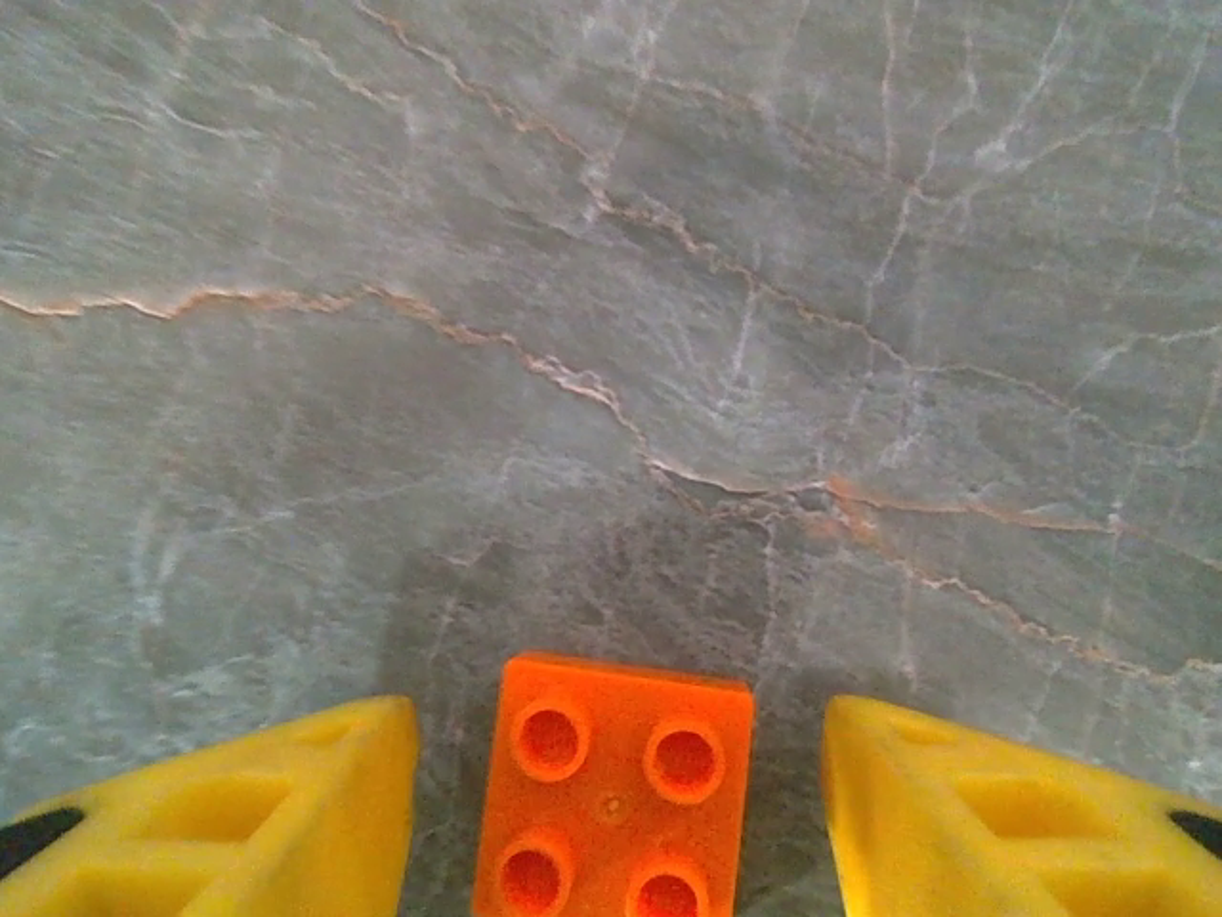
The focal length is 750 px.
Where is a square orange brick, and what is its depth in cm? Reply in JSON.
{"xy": [615, 788], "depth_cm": 8.9}
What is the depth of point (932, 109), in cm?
10.9
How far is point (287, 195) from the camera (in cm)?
11.7
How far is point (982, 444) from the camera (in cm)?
10.2
